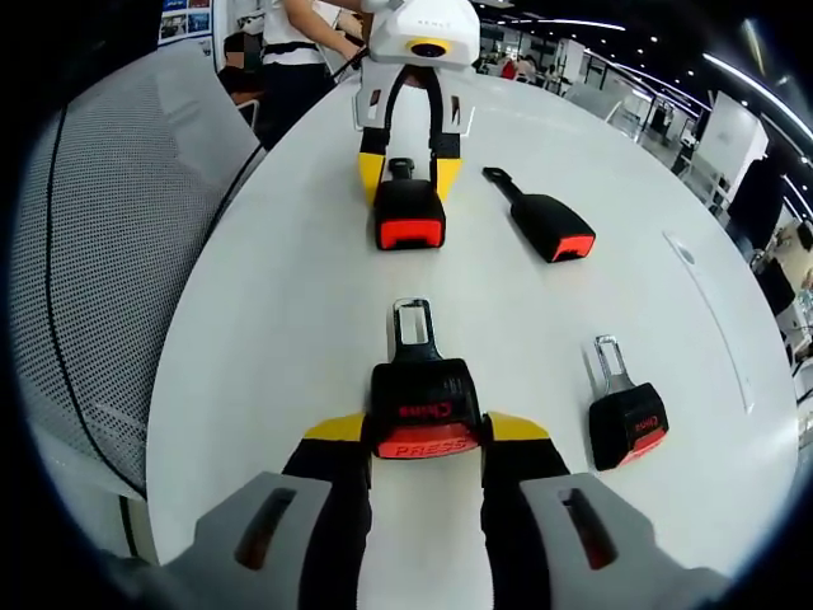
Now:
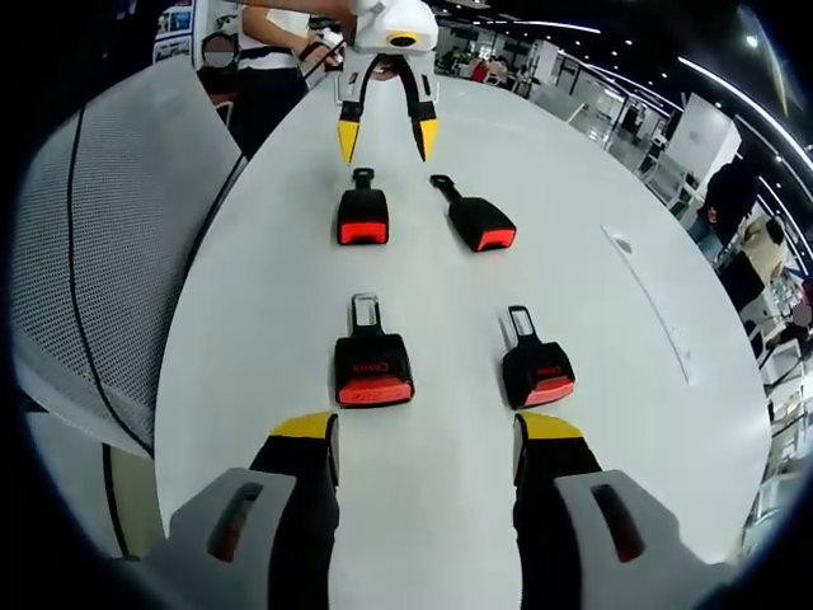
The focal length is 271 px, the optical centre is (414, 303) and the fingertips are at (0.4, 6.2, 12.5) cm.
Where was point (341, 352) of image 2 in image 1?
[380, 387]
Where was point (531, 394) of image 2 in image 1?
[627, 456]
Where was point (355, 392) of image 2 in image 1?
[401, 444]
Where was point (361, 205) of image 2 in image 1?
[405, 199]
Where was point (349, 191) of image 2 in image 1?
[387, 182]
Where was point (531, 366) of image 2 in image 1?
[629, 421]
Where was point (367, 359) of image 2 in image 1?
[419, 398]
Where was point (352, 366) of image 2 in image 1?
[398, 408]
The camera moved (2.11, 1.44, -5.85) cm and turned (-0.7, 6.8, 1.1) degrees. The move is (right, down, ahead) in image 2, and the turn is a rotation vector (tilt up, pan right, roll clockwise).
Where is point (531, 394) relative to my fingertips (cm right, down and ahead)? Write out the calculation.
Same point in image 1: (627, 456)
Lens distortion: too large to triangulate
Depth ~ 16.2 cm
Right of the camera ~ 7.8 cm
Down from the camera ~ 6.1 cm
From the fingertips = (right, down, depth) - fingertips = (7.8, 6.1, 16.2) - (0.4, 6.2, 12.5) = (7.4, -0.1, 3.7) cm
If I closed now, would that point be between the fingertips? no
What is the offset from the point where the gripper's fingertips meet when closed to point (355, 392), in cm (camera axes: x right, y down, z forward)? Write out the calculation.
Same point in image 1: (401, 444)
Lens distortion: too large to triangulate
Depth ~ 15.2 cm
Right of the camera ~ -3.5 cm
Down from the camera ~ 5.3 cm
From the fingertips = (right, down, depth) - fingertips = (-3.5, 5.3, 15.2) - (0.4, 6.2, 12.5) = (-3.9, -0.9, 2.7) cm
If I closed now, would that point be between the fingertips? no
